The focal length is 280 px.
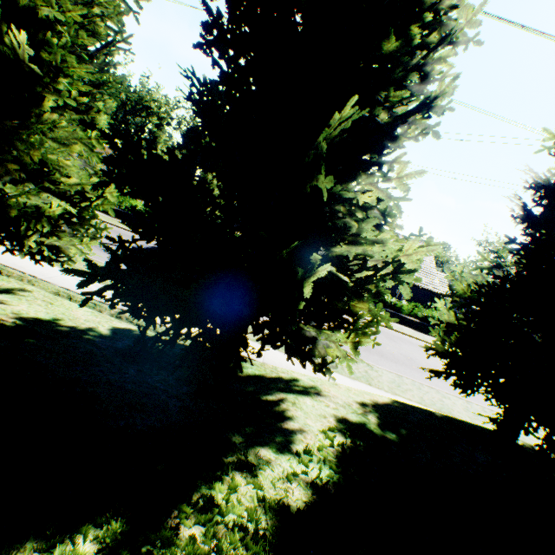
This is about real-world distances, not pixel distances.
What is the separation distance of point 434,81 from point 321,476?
576 cm

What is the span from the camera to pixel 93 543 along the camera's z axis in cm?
176

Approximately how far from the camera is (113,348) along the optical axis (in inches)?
193

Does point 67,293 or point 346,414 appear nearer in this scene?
point 346,414

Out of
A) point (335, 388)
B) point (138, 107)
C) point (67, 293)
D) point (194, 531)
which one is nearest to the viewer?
point (194, 531)

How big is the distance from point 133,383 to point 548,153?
7737 mm

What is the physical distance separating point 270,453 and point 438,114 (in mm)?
5246

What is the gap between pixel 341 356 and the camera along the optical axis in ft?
12.4

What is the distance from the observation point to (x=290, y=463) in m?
3.09

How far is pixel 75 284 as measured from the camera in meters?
7.68

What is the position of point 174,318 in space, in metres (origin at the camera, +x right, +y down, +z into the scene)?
(-1.46, 0.58, 3.93)

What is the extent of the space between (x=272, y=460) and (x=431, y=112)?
5.22 meters

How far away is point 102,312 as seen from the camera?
6906 millimetres

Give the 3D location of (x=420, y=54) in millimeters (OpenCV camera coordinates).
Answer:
(2374, -3715, 4617)

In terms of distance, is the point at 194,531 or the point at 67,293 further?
the point at 67,293

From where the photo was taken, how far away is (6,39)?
158 inches

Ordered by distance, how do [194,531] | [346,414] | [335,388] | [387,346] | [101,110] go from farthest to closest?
[101,110]
[387,346]
[335,388]
[346,414]
[194,531]

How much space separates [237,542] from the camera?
6.76 feet

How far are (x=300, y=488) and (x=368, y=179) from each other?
393 centimetres

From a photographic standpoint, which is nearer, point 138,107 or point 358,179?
point 358,179

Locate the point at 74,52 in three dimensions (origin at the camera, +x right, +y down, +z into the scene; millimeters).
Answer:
(-4056, -4489, 5535)

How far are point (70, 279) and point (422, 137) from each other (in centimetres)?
925

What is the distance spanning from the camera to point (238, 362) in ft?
13.3
